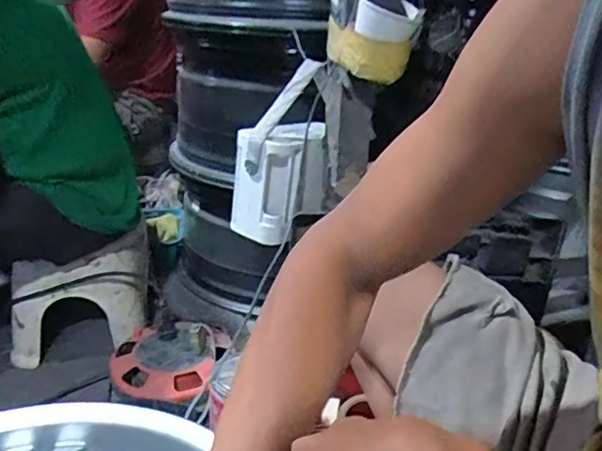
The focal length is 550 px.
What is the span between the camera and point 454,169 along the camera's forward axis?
0.320 metres

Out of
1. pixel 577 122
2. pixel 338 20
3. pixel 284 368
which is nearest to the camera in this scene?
pixel 577 122

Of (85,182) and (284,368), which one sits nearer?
(284,368)

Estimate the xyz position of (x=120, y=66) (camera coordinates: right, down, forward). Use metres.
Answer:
(-0.448, -0.394, 1.376)

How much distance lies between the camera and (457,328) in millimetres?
521

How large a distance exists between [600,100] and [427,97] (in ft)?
1.990

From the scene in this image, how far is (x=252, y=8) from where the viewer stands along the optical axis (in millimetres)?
950

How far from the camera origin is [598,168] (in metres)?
0.252

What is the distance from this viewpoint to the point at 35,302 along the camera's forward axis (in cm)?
91.8

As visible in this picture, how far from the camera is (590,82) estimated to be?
238mm

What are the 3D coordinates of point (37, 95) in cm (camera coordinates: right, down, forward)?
(-36.5, -17.9, 76.7)

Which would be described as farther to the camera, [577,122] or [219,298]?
[219,298]

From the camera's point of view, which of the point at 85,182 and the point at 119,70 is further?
the point at 119,70

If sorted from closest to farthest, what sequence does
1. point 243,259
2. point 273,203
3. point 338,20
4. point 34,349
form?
point 338,20 < point 273,203 < point 34,349 < point 243,259

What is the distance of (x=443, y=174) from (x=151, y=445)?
0.419 meters

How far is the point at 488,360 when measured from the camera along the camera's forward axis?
498 millimetres

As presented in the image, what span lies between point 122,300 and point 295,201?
37.2 centimetres

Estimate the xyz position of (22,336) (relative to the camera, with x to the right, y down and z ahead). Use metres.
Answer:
(-0.474, 0.188, 0.941)

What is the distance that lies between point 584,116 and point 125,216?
0.757 metres

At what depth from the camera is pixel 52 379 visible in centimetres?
90.4

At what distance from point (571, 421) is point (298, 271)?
0.227 metres

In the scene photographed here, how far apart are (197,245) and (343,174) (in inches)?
18.15

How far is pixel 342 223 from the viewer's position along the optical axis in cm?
40.3
